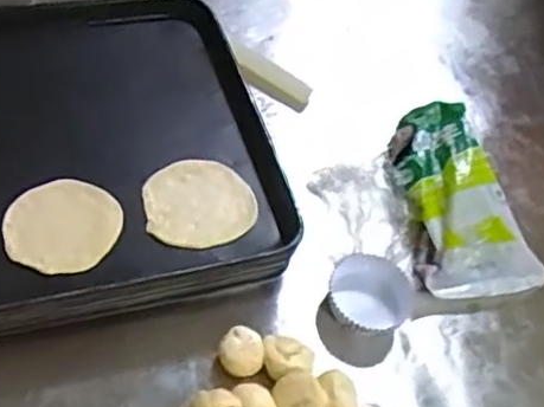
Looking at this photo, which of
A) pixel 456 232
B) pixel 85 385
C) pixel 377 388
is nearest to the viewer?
pixel 85 385

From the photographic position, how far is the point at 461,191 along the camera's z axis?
81.0cm

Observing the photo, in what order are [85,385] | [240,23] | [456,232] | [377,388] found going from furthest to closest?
[240,23] > [456,232] > [377,388] > [85,385]

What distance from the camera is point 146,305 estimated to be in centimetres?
66.4

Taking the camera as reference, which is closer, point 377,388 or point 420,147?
point 377,388

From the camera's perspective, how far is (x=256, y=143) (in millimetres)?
776

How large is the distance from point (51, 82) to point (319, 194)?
335 mm

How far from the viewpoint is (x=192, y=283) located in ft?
2.183

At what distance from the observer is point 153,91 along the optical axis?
0.793 m

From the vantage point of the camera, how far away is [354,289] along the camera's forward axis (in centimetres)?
74.7

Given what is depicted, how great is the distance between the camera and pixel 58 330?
668mm

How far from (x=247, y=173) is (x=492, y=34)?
502 mm

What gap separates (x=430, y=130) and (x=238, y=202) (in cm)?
26.7

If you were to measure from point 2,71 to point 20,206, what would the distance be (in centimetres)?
18.2

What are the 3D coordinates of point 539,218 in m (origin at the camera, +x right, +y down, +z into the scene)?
(0.313, 0.017, 0.859)

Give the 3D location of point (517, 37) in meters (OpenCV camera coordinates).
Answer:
(0.357, -0.245, 1.068)

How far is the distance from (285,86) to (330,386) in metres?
0.414

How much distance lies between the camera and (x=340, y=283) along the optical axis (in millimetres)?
744

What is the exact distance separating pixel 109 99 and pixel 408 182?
0.354 m

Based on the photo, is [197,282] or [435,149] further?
[435,149]

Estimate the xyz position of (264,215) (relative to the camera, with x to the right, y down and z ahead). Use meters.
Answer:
(-0.008, 0.013, 0.738)

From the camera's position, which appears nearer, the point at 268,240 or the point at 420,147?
the point at 268,240

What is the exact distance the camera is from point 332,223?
2.695 ft
